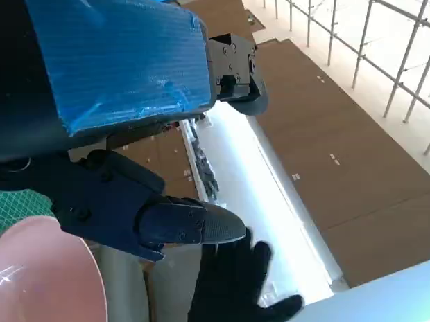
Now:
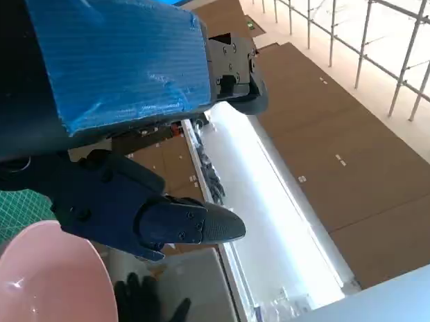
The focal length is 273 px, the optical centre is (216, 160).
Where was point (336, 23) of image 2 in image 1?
[335, 22]
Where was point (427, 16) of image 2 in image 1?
[426, 19]
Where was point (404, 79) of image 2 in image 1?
[401, 81]
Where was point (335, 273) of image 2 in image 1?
[325, 271]
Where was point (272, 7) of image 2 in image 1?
[273, 2]
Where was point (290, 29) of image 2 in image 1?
[290, 25]
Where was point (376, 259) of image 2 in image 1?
[365, 258]
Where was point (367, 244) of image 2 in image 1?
[357, 243]
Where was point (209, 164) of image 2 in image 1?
[203, 158]
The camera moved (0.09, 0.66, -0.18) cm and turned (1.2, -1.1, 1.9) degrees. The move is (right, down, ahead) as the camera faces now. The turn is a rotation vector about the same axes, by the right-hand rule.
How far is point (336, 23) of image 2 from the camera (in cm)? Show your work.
Same point in image 1: (335, 22)
Lens distortion: small
With the camera's turn undone = (335, 22) rotated by (-1.2, 1.1, -1.9) degrees = (335, 24)
Parallax in x = 335 - 336 = -1 px, too small to triangulate
Estimated depth ≈ 321.5 cm
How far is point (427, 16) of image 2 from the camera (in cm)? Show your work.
Same point in image 1: (426, 19)
Lens distortion: small
With the camera's turn undone = (426, 19) rotated by (-1.2, 1.1, -1.9) degrees = (427, 17)
Parallax in y = 17 - 16 = 1 px, too small to triangulate
Estimated depth ≈ 238.8 cm
